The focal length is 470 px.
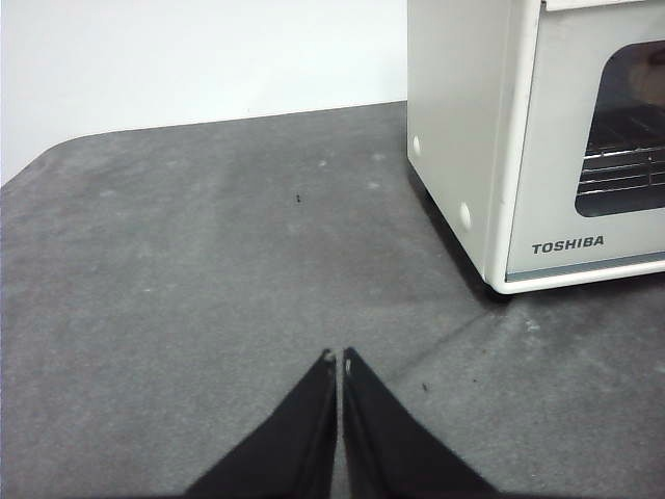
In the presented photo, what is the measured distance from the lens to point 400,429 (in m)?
0.080

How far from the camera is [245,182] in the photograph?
0.504m

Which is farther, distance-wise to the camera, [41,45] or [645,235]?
[41,45]

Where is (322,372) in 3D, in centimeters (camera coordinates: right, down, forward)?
(-0.4, 2.7, 10.2)

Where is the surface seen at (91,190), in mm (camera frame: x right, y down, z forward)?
(-271, -65, 518)

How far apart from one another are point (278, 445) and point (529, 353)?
0.229 m

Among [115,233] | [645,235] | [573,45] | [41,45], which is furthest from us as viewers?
[41,45]

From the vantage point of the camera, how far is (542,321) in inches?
11.44

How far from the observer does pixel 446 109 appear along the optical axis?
0.309 metres

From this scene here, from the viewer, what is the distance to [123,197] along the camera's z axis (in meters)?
0.497

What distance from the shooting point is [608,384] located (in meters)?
0.248

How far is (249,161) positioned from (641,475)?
1.535 ft

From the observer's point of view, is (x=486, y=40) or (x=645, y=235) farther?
(x=645, y=235)

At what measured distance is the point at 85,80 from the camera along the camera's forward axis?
64.3 cm

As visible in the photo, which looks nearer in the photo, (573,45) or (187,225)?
(573,45)

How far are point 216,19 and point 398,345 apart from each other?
20.78 inches

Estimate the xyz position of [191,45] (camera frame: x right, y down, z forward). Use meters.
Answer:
(-0.198, -0.273, 0.632)

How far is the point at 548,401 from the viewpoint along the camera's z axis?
24.3 cm

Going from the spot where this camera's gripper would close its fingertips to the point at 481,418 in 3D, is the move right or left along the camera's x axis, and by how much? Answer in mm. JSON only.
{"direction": "right", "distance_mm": 71}

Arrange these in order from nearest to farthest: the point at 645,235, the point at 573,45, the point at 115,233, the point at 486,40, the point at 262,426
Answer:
the point at 262,426, the point at 573,45, the point at 486,40, the point at 645,235, the point at 115,233

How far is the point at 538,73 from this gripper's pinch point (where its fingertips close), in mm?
155

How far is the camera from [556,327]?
0.936 ft

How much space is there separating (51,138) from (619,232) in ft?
2.364

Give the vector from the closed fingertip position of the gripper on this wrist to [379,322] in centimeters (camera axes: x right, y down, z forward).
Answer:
(2.5, 2.0, 17.0)

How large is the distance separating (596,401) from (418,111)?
24.5 cm

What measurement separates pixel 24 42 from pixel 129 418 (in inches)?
22.98

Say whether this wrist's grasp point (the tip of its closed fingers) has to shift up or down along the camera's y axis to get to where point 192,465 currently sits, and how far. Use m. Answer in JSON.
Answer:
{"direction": "down", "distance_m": 0.077}
